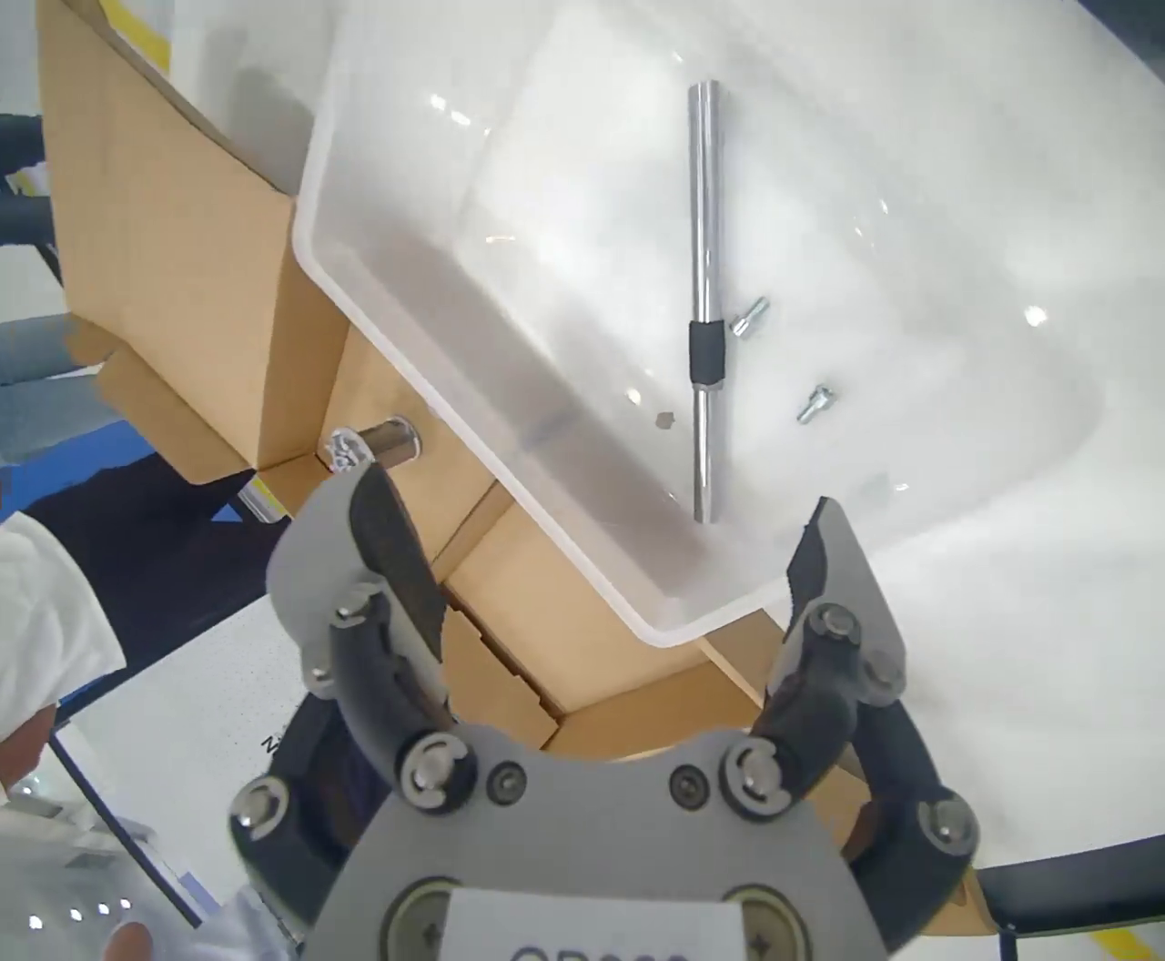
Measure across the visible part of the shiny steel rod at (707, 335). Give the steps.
True span ~ 22.3 cm
Edges: (707, 82), (707, 524)
Span in the image = 524 - 82 = 442 px
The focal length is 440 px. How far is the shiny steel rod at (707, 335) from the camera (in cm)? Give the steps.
Distance = focal length * true span / span in the image = 440 * 22.3 / 442 = 22.2 cm
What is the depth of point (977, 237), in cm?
16.5
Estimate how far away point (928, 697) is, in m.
0.27
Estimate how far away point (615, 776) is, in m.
0.06
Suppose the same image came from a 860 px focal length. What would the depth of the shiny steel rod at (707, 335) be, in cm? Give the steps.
Distance = focal length * true span / span in the image = 860 * 22.3 / 442 = 43.4 cm
